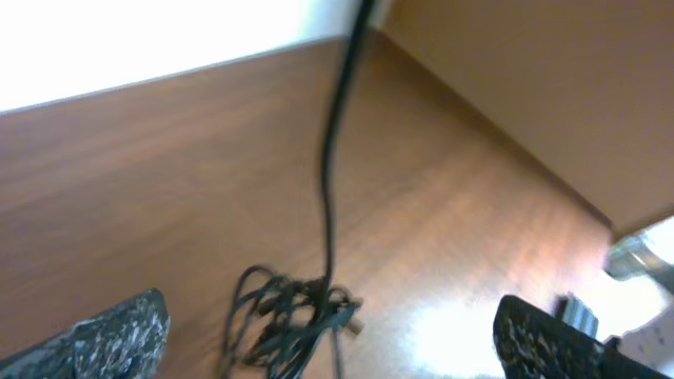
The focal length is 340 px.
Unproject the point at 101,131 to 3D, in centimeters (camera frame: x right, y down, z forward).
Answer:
(-33.2, -8.3, 47.7)

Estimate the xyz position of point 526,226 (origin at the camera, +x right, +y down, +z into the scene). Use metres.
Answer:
(0.380, 0.074, 0.687)

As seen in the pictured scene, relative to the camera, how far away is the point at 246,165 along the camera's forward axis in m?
0.531

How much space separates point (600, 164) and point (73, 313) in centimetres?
99.6

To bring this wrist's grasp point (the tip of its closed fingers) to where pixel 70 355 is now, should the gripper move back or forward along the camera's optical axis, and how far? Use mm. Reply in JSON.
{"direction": "back", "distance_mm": 35}

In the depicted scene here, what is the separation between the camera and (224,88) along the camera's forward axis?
617mm

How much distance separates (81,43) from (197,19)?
17.3 centimetres

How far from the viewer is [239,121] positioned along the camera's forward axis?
0.582 metres

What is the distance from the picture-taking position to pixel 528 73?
0.805 meters

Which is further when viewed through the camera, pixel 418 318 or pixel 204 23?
pixel 204 23

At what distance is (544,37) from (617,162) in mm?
325

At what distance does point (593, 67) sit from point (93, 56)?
0.924 metres

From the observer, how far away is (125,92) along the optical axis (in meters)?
0.533

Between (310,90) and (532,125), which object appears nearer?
(310,90)

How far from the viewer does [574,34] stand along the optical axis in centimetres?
71.6

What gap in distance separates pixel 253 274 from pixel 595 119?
79.8cm

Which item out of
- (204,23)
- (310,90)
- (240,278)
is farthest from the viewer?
(310,90)

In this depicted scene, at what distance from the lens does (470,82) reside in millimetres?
905

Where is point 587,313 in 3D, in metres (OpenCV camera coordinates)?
(0.420, 0.208, 0.570)

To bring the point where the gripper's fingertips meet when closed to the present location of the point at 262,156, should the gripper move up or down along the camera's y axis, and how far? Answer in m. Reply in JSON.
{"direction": "up", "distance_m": 0.088}

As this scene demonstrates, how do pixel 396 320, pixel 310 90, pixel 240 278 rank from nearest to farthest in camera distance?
pixel 240 278 → pixel 396 320 → pixel 310 90

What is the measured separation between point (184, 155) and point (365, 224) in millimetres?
293

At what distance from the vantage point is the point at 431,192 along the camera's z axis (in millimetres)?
647

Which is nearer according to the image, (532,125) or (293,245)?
(293,245)

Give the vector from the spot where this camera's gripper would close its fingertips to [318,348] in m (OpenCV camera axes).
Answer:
(-0.022, 0.156, 0.312)

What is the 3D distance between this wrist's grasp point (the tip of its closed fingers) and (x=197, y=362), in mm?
333

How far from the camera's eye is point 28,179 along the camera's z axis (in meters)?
0.404
